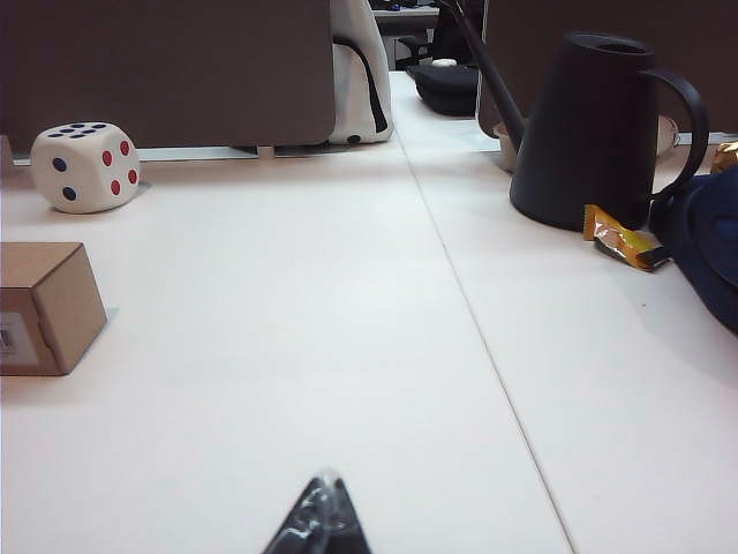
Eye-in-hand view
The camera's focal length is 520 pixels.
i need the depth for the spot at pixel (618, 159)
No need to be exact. 19 in
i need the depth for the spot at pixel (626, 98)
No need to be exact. 19 in
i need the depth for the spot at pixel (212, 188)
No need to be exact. 25 in
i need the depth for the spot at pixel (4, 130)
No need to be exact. 27 in
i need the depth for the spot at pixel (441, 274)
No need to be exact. 18 in
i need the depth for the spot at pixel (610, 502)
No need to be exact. 10 in
